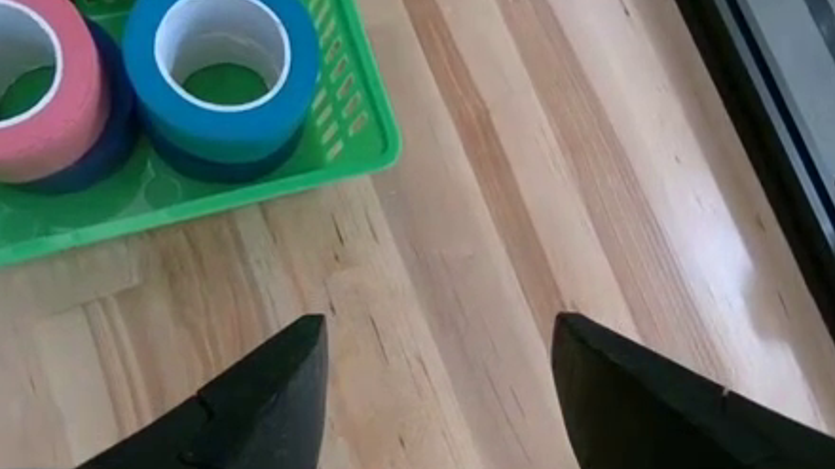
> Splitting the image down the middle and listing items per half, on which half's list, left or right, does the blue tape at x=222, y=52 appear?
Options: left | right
left
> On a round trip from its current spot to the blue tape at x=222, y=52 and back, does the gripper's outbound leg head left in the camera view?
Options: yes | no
yes
